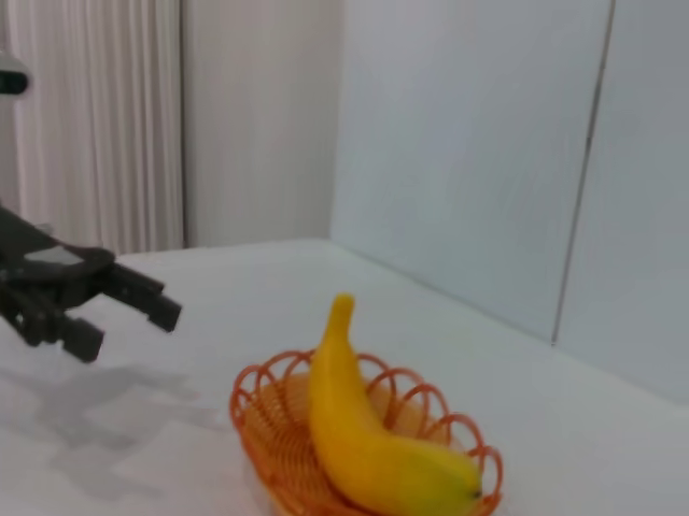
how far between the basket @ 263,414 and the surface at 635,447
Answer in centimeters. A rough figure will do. 26 centimeters
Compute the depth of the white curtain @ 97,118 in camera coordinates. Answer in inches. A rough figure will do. 66 inches
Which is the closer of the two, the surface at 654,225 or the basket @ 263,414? The basket @ 263,414
